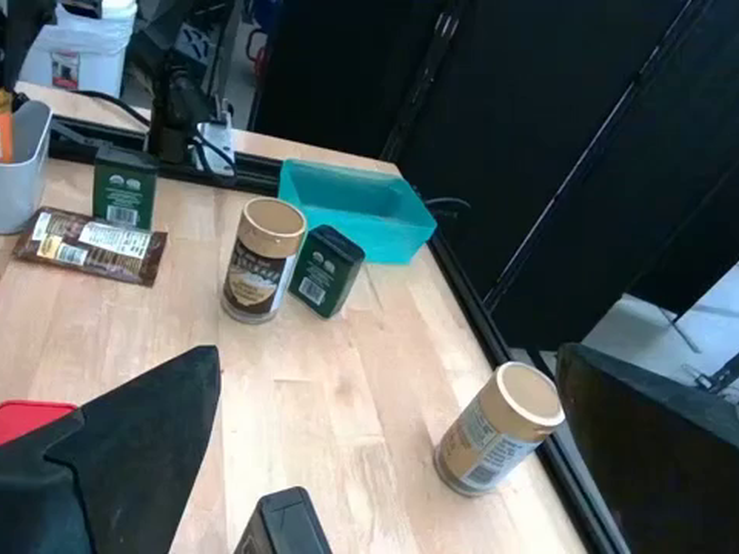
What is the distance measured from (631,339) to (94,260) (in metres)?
2.57

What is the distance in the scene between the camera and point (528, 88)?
1.31m

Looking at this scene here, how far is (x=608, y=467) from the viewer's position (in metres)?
0.09

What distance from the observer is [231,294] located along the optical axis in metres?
0.46

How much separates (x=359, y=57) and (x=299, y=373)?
108.8cm

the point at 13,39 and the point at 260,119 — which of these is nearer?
the point at 13,39

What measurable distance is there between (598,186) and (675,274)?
1.42 m

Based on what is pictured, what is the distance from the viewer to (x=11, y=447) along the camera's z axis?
0.06 metres

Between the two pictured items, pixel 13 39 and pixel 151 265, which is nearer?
pixel 13 39

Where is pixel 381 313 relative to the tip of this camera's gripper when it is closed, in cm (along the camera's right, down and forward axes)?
(0.8, 2.2, 45.8)

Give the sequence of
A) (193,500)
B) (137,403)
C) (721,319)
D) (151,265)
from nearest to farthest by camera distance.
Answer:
(137,403) → (193,500) → (151,265) → (721,319)

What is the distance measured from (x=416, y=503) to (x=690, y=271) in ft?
8.96

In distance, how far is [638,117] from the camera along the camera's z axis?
140.6 centimetres

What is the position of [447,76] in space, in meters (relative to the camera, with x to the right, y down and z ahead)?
(0.193, -0.506, 1.267)

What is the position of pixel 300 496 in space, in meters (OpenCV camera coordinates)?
(-0.039, 0.125, 0.281)

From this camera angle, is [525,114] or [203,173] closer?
[203,173]

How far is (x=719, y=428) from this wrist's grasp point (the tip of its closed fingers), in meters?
0.06

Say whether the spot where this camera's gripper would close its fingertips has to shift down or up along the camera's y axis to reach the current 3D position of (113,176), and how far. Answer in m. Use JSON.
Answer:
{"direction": "up", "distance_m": 0.117}

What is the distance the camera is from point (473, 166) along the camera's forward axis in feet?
4.70

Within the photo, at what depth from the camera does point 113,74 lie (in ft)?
6.06

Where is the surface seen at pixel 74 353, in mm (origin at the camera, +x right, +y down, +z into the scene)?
(-237, 61, 383)

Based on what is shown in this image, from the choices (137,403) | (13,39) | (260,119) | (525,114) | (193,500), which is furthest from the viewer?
(260,119)

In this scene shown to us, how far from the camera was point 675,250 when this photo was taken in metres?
2.52

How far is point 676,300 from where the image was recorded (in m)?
2.75

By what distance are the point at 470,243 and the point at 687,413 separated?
156.2 centimetres

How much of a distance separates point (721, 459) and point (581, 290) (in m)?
1.90

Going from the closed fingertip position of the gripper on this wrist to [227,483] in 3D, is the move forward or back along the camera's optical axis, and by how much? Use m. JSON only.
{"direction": "forward", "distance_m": 0.243}
